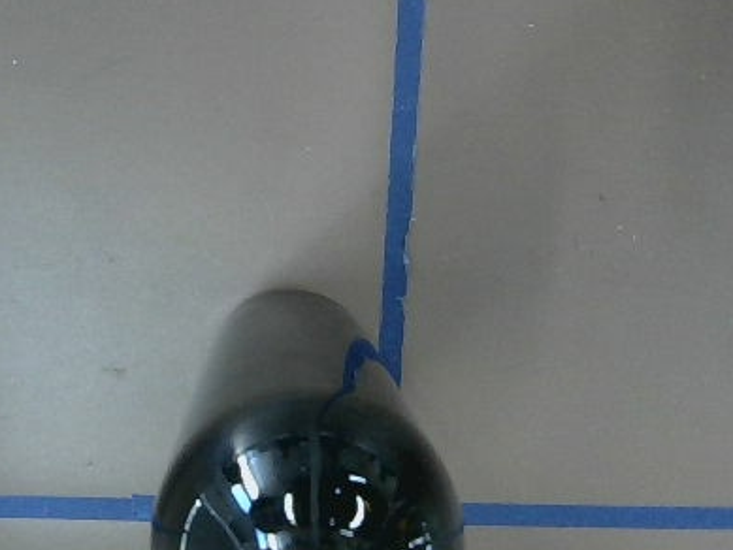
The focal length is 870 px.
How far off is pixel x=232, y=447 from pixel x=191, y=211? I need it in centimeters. About 16 centimeters
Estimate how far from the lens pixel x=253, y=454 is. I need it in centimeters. About 19 centimeters
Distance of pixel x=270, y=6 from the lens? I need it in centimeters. About 32 centimeters
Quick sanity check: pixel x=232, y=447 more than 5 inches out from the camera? Yes
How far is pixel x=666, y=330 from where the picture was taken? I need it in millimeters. About 355 millimeters
